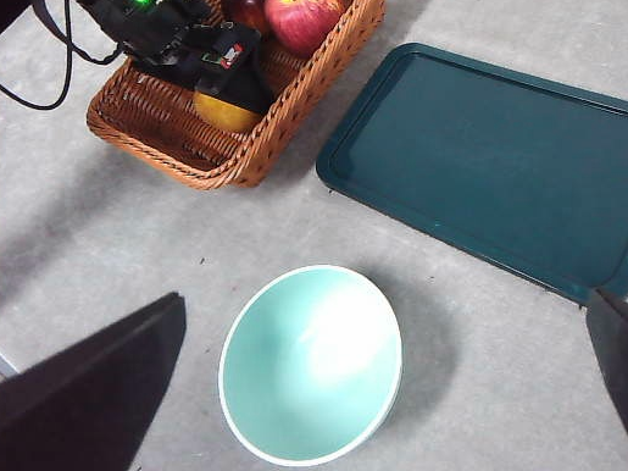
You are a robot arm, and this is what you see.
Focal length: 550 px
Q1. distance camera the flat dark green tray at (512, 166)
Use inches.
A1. 17.0 inches.

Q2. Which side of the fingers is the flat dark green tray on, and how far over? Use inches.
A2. Right by 3.9 inches.

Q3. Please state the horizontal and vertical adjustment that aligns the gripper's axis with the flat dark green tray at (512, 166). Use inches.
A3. Right by 3.9 inches, down by 3.0 inches.

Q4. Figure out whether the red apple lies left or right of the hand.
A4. Left.

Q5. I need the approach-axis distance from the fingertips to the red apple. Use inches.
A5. 15.6 inches.

